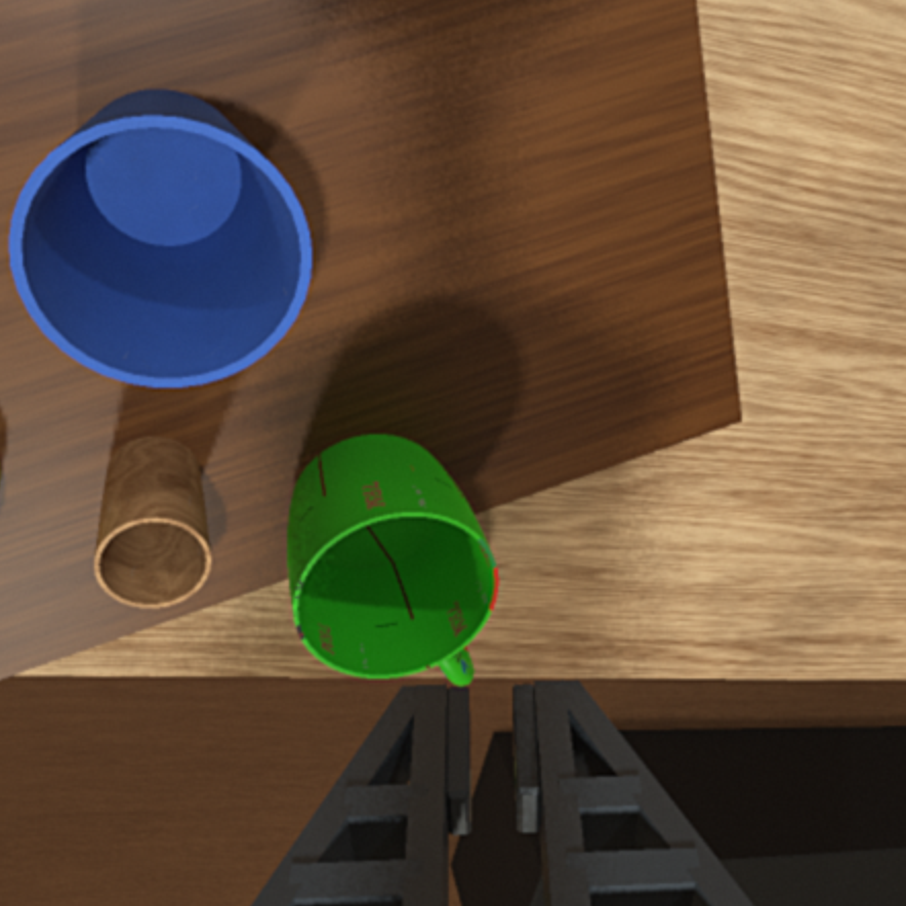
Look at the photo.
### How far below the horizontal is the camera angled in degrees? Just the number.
56

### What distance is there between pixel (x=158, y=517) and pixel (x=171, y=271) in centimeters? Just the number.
8.3

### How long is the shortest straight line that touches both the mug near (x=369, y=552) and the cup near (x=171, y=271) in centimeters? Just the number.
8.2

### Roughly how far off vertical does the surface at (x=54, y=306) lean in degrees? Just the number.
9

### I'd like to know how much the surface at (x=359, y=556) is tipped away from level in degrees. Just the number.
0

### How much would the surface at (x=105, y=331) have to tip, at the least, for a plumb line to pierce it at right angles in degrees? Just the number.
81

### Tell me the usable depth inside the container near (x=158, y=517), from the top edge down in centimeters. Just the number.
5.0

